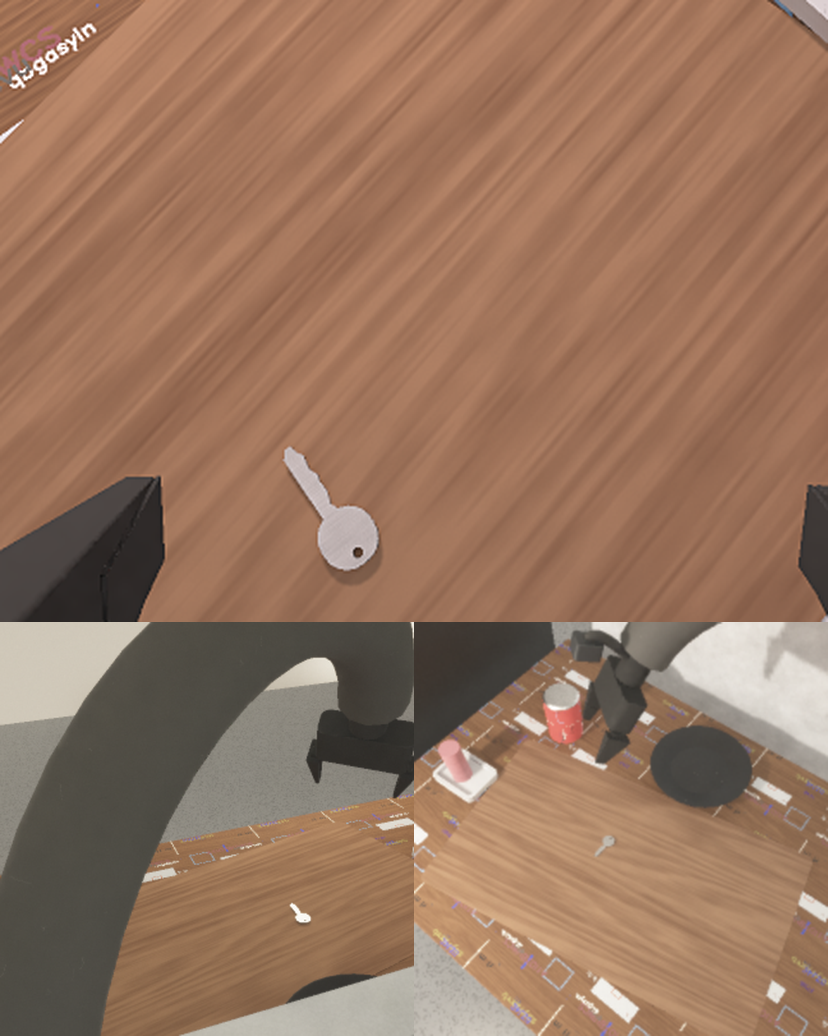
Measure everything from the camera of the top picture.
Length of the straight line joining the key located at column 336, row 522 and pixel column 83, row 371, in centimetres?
12.1 cm

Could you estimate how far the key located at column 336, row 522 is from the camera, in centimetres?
37.5 cm

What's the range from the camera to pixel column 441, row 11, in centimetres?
42.0 cm

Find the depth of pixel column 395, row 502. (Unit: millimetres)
378 mm

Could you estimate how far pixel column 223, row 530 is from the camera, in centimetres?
38.3 cm

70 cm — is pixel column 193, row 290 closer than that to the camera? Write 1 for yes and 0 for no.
1

